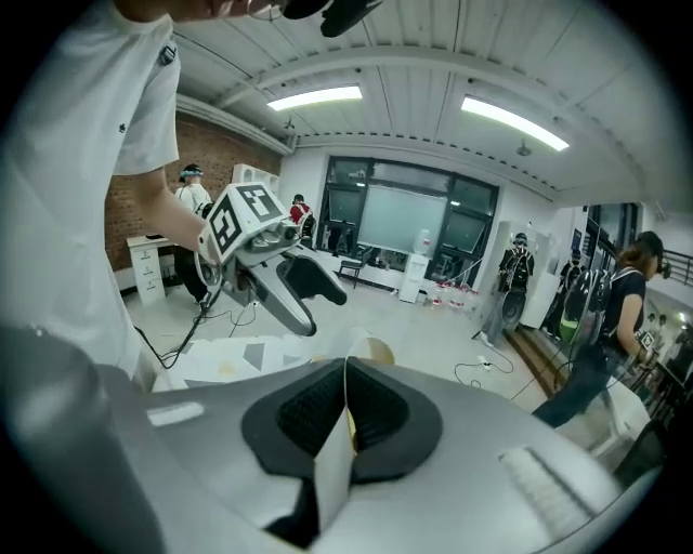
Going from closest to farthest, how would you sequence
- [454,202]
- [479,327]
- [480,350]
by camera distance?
[480,350] → [479,327] → [454,202]

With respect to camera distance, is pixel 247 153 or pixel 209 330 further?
pixel 247 153

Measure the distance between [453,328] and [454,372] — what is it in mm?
930

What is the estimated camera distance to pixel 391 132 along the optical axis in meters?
2.191

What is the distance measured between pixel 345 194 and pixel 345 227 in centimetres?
71.9

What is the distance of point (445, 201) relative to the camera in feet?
8.886

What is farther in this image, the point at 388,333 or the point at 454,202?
the point at 454,202

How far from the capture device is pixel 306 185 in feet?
10.432

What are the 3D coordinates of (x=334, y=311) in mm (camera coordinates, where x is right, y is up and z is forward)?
(-183, -423, 2160)

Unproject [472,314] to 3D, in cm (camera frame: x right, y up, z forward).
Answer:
(219.5, -61.6, 246.7)

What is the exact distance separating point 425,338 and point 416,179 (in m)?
2.839

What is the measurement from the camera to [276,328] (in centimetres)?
158.9

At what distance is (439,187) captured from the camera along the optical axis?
2.678 meters

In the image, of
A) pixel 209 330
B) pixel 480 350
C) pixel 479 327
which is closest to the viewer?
pixel 209 330

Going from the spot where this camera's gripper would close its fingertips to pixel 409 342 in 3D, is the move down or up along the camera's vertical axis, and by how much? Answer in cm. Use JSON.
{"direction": "down", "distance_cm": 67.2}

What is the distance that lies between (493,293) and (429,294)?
3.511 ft

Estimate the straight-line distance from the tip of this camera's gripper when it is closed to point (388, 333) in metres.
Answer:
1.914

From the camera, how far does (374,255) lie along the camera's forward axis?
3.384 m

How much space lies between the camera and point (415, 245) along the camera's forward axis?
2638 mm

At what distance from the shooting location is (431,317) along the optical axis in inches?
92.88

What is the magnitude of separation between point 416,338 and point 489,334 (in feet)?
3.955

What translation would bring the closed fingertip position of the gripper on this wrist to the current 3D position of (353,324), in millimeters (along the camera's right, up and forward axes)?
(76, -488, 1842)

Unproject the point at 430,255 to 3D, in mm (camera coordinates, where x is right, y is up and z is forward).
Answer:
(1640, 467, 3059)

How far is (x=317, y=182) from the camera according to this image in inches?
122.44

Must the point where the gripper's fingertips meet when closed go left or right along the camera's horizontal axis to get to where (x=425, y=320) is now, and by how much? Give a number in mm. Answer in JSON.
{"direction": "right", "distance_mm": 1132}

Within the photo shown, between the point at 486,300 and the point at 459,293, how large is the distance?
0.465 meters

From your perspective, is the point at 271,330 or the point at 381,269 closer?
the point at 271,330
